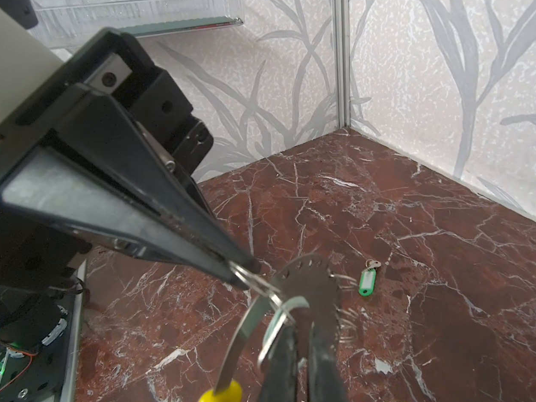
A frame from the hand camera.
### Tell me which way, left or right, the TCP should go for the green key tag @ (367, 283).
right

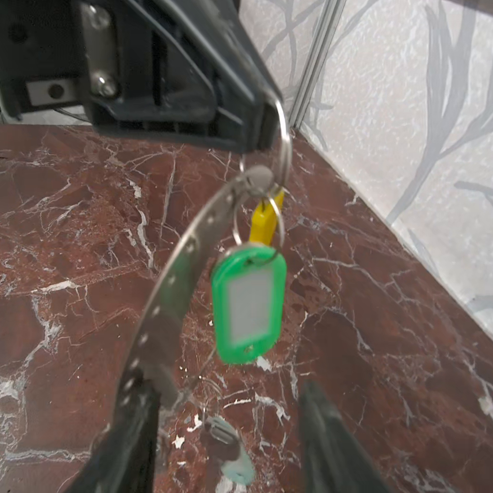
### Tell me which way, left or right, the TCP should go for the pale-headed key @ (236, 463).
right

